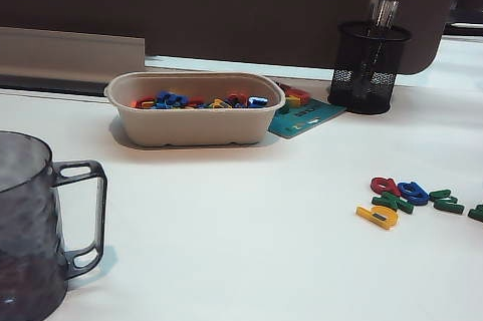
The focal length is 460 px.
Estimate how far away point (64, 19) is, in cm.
66.0
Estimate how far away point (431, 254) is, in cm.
35.7
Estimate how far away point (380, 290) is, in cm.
31.9
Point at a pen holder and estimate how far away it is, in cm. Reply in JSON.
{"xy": [369, 57], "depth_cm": 56.6}
